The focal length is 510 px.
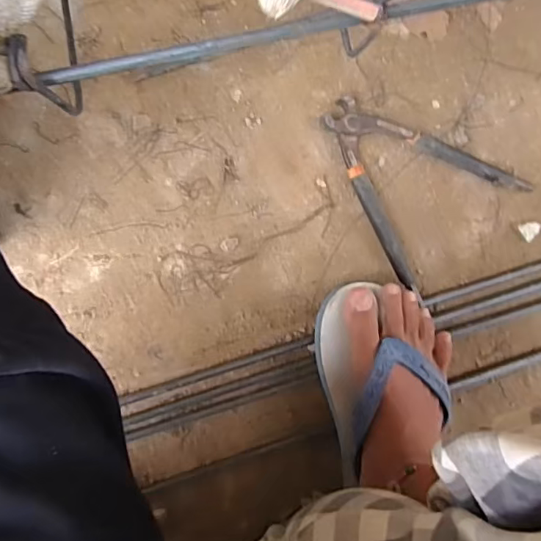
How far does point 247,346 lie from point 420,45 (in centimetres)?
33.7

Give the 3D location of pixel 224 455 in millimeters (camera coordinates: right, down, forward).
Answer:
(-44, 163, 495)

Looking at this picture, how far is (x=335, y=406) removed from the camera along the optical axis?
474mm

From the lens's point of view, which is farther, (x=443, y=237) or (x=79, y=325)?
(x=443, y=237)

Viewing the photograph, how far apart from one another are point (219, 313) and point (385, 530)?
0.236 m

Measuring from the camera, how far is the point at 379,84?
0.486 metres

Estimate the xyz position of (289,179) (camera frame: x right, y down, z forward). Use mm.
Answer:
(16, -90, 479)

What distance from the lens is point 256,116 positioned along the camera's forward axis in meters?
0.468

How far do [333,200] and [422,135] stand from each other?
0.104m

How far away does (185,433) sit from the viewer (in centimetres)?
48.9

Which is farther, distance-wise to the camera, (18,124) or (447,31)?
(447,31)

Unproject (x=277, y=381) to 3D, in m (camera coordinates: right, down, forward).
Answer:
(0.004, 0.098, 0.498)

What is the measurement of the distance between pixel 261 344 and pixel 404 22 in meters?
0.341

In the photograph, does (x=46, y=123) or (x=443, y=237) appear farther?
(x=443, y=237)

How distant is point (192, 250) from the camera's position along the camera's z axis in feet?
1.548

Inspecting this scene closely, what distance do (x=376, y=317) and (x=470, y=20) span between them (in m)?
0.312

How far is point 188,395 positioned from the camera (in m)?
0.485

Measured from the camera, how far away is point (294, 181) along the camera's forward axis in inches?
18.91

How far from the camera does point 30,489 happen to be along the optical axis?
0.701ft

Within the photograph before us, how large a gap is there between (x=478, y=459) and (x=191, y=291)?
30.8 centimetres

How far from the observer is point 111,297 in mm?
465
